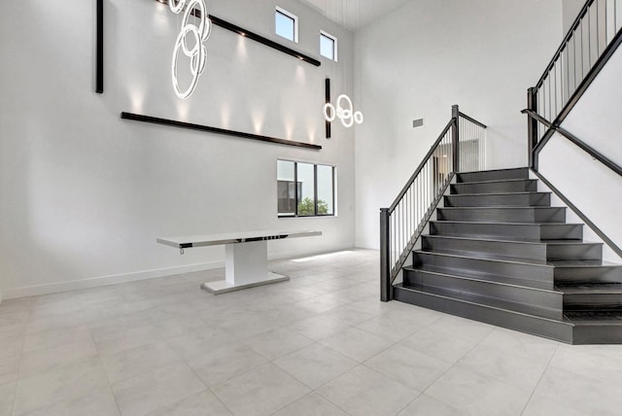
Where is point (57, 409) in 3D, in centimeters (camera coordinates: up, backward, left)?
(-125, -193, 157)

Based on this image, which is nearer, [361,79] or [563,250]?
[563,250]

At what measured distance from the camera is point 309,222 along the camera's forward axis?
7.93 meters

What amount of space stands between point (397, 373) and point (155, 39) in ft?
20.4

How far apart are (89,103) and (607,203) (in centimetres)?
701

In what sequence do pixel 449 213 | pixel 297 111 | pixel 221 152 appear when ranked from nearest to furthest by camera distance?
pixel 449 213 < pixel 221 152 < pixel 297 111

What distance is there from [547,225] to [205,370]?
4050 millimetres

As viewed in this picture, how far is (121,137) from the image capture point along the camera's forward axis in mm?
5109

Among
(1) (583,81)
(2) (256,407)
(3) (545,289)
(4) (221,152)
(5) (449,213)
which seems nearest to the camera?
(2) (256,407)

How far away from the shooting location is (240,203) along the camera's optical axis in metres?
6.55

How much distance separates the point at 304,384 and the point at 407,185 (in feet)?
9.57

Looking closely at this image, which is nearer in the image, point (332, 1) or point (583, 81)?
point (583, 81)

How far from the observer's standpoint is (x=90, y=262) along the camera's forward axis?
191 inches

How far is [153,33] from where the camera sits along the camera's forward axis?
5.43 m

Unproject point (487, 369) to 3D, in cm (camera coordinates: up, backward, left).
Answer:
(-120, -231, -131)

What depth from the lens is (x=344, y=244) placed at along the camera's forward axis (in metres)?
8.84

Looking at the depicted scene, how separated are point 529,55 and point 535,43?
228 millimetres

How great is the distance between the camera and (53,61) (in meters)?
4.56

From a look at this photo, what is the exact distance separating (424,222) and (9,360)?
4.83m

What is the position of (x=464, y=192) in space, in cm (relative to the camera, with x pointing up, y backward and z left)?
(26, -527, -259)

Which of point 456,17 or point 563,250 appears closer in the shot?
point 563,250

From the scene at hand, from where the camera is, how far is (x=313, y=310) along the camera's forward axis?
146 inches

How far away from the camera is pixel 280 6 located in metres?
7.34
